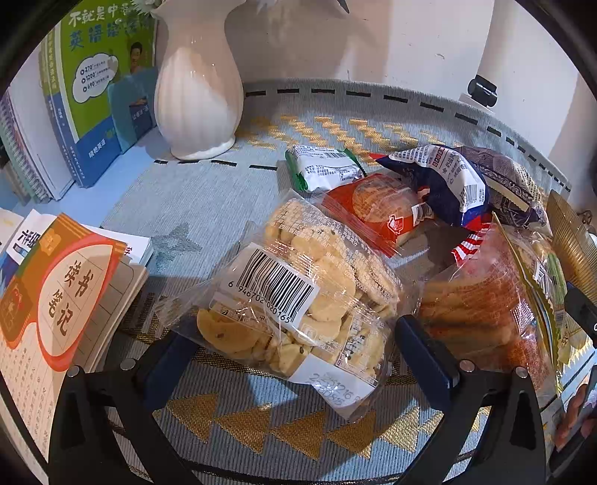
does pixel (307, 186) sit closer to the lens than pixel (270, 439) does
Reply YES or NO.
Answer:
NO.
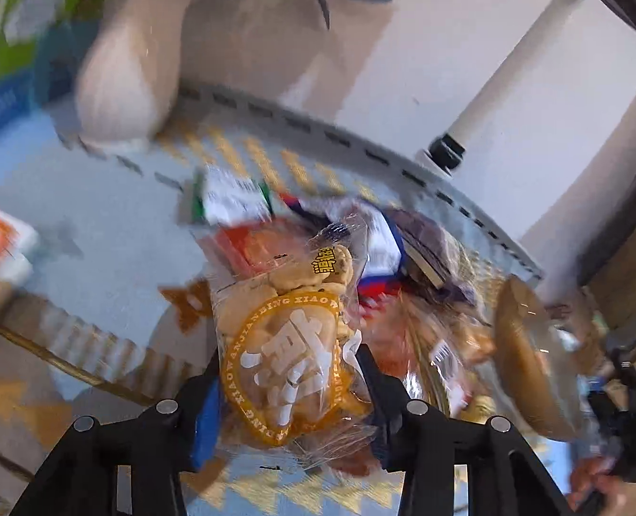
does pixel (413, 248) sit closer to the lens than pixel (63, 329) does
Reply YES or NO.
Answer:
NO.
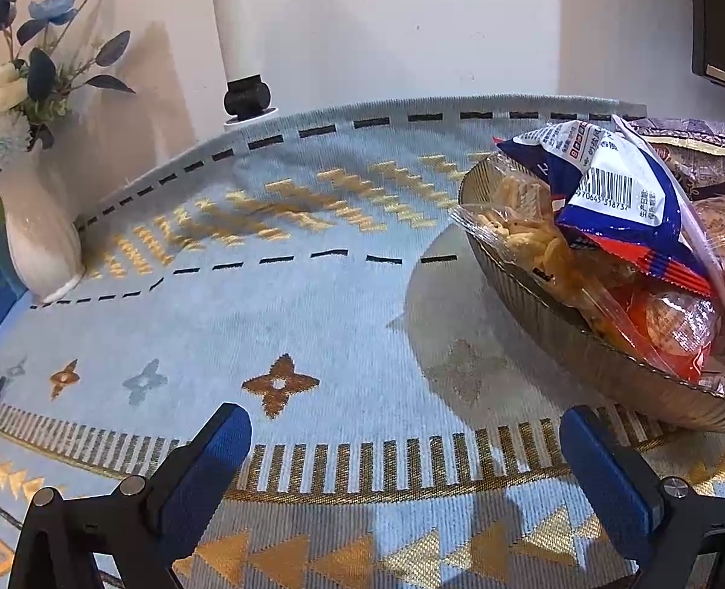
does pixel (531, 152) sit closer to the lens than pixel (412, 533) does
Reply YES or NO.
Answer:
NO.
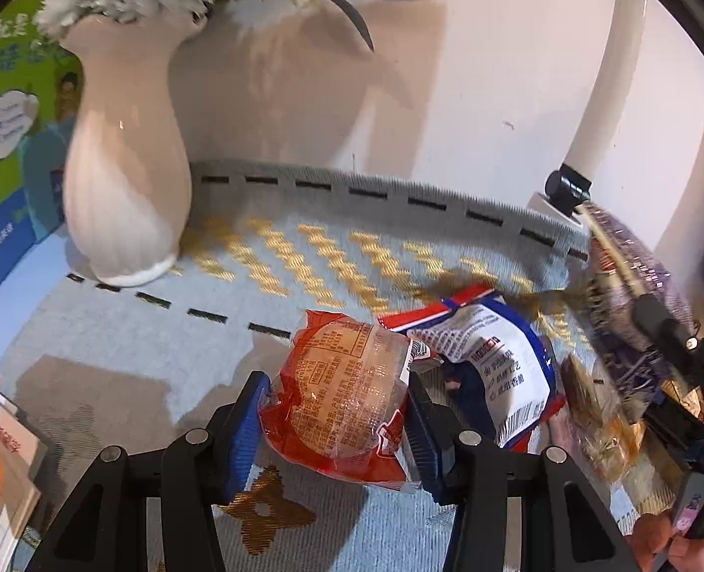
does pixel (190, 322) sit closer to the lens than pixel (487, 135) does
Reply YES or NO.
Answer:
YES.
